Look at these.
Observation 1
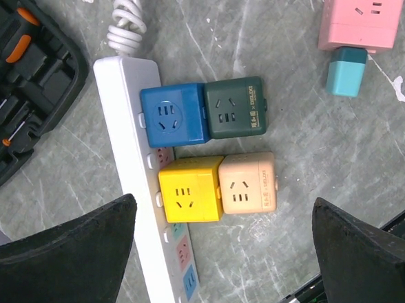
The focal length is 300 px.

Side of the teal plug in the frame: right.
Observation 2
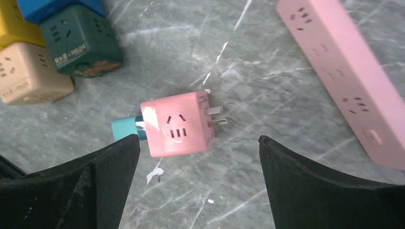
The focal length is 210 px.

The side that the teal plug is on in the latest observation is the left.
